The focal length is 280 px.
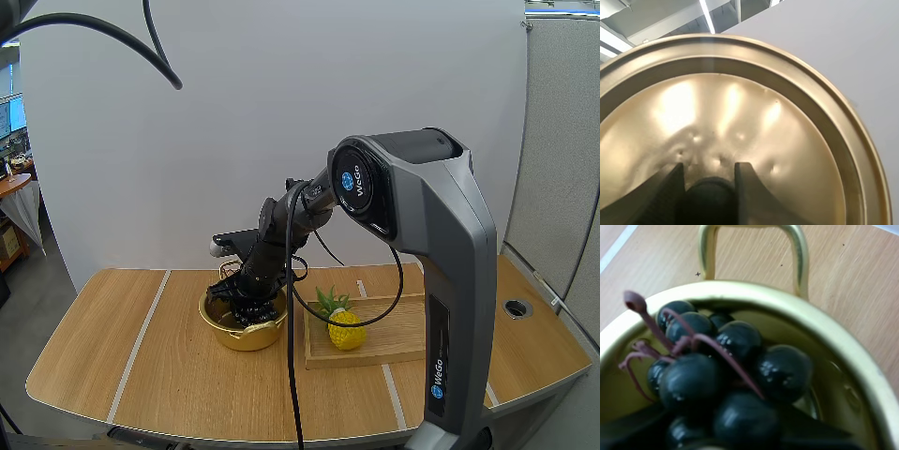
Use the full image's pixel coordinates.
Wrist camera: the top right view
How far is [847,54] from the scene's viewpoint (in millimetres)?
374

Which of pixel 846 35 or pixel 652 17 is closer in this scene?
pixel 846 35

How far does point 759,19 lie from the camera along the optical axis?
371 millimetres

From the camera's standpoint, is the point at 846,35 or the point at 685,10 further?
the point at 685,10

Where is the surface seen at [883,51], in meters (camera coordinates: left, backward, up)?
(-0.178, -0.375, 0.081)

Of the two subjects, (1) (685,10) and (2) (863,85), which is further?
(1) (685,10)

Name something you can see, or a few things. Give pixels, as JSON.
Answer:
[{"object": "lid", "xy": [721, 105]}]

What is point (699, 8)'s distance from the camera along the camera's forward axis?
3579 mm

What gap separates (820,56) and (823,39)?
2.3 cm

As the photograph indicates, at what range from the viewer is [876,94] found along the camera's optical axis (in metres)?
0.375

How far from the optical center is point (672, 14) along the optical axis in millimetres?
3429

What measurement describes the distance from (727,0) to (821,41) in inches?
147.51

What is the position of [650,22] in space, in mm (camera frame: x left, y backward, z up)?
(1211, -3356, 1101)

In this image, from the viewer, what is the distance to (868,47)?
14.74 inches

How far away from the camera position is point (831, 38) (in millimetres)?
373

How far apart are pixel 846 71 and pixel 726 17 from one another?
3966mm

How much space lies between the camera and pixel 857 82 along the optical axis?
1.227ft

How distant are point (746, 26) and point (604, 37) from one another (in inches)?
95.25
